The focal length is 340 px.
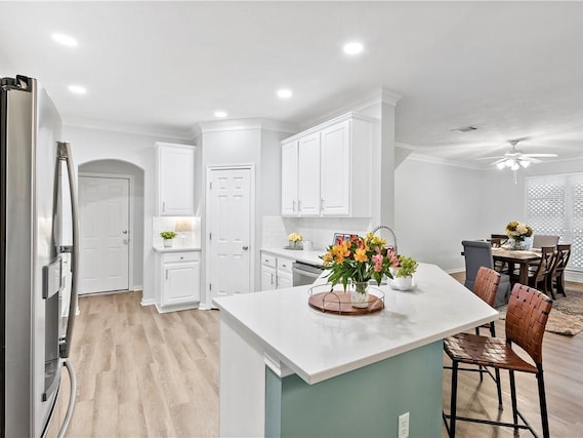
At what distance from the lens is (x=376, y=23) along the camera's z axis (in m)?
2.26

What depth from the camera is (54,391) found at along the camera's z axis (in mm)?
1350

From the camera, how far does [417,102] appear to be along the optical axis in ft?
12.4

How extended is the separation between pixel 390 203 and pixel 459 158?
4899 millimetres

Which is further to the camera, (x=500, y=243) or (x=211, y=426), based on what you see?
(x=500, y=243)

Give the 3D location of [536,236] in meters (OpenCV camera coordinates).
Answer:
(4.86, 0.34, 6.50)

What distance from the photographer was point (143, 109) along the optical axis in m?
4.28

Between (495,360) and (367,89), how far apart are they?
267cm

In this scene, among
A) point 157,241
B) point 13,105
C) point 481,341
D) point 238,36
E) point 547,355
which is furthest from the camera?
point 157,241

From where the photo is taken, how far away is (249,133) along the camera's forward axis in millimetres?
4708

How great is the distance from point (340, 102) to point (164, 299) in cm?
345

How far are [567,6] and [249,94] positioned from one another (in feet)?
9.02

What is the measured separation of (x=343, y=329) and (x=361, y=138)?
2516mm

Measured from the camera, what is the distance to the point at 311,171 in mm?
4044

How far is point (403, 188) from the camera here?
22.3 feet

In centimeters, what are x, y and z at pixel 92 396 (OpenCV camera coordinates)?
(-145, 130, 254)

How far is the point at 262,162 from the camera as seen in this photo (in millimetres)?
4661

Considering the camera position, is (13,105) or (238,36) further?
(238,36)

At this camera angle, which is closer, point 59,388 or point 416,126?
point 59,388

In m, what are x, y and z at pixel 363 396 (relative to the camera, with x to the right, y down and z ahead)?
(0.30, 0.73, 1.38)

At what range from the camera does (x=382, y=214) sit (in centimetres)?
347

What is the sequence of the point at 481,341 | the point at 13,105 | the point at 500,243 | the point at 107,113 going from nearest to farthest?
the point at 13,105 < the point at 481,341 < the point at 107,113 < the point at 500,243

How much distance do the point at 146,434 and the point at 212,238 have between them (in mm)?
2913
